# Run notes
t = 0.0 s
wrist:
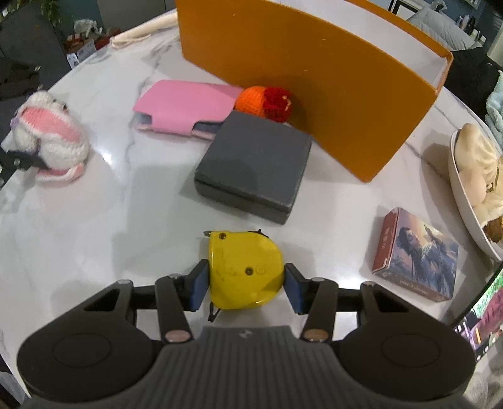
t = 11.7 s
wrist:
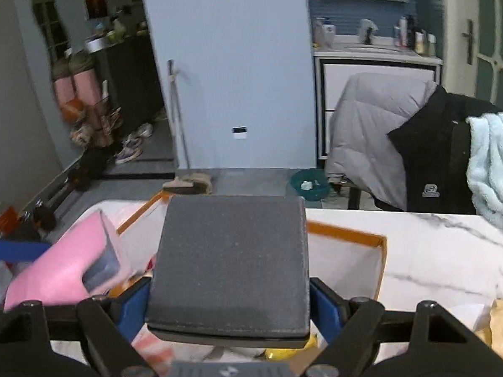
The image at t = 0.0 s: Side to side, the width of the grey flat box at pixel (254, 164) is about 7.2 centimetres.
